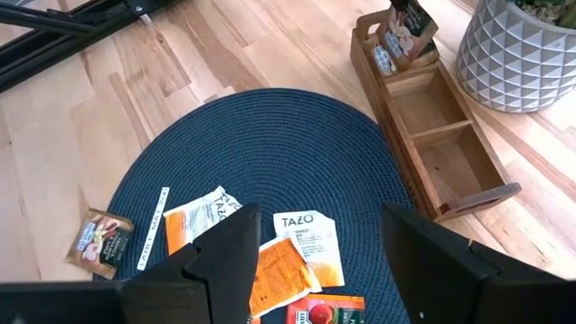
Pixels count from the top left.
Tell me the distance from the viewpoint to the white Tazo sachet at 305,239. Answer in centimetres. 32.8 centimetres
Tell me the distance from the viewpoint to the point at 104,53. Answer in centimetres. 49.9 centimetres
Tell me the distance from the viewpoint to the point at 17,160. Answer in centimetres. 43.6 centimetres
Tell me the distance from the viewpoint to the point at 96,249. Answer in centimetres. 35.8 centimetres
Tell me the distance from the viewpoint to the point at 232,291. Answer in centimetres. 7.4 centimetres
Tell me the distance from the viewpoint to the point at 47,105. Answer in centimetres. 47.0 centimetres
